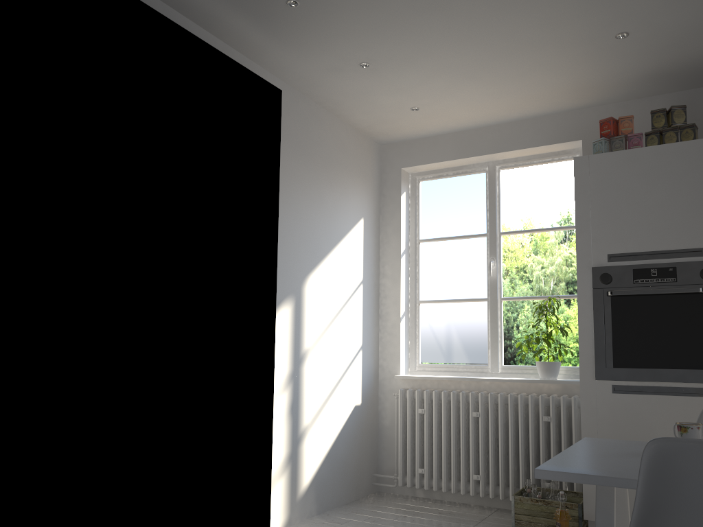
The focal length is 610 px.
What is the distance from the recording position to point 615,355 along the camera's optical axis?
126 inches

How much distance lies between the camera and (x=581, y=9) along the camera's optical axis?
111 inches

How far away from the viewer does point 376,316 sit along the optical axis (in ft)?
14.7

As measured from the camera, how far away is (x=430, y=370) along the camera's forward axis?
14.6 feet

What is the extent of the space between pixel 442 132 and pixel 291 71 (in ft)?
4.43

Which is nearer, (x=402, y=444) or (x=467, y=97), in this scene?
(x=467, y=97)

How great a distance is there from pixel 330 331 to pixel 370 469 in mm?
1108

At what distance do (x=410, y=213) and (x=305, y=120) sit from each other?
124 cm

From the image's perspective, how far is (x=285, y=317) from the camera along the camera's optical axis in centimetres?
351

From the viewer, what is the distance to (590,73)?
3.45m

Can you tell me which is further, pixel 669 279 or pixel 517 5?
pixel 669 279

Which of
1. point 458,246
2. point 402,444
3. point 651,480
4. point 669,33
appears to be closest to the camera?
point 651,480

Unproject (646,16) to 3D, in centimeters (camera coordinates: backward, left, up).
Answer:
(-286, -139, 128)

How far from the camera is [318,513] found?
372cm

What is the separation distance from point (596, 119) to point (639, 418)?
1.91 m

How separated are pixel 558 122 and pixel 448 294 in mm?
1391

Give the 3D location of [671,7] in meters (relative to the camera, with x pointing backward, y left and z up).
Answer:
(-2.79, -1.47, 1.28)

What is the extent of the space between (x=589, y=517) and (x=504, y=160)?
94.4 inches

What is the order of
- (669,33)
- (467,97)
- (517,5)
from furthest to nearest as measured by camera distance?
1. (467,97)
2. (669,33)
3. (517,5)

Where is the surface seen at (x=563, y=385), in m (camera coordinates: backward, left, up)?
(-3.82, -1.33, -0.62)

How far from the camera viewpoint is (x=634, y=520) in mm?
1444

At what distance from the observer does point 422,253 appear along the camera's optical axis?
4607 millimetres

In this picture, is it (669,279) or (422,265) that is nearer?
(669,279)
